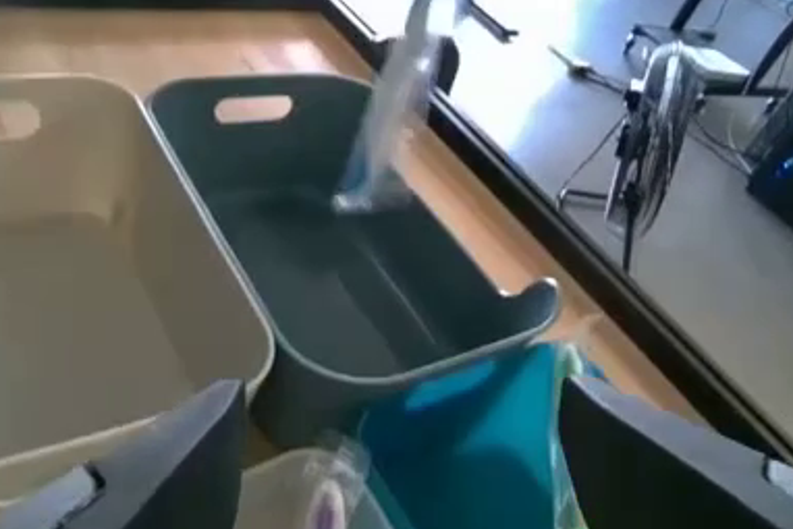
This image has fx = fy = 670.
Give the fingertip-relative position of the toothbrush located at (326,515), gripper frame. To get to the toothbrush located at (326,515): 1.8 centimeters left, 8.6 centimeters down and 7.6 centimeters forward.
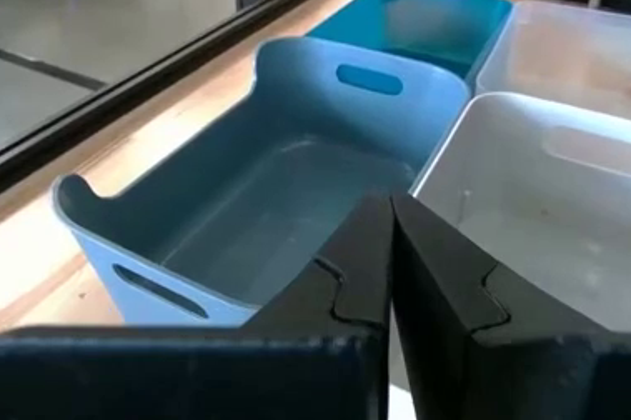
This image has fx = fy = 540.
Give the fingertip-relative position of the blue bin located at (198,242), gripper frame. To get to the blue bin located at (198,242): 9.2 centimeters left, 10.9 centimeters down and 17.2 centimeters forward.
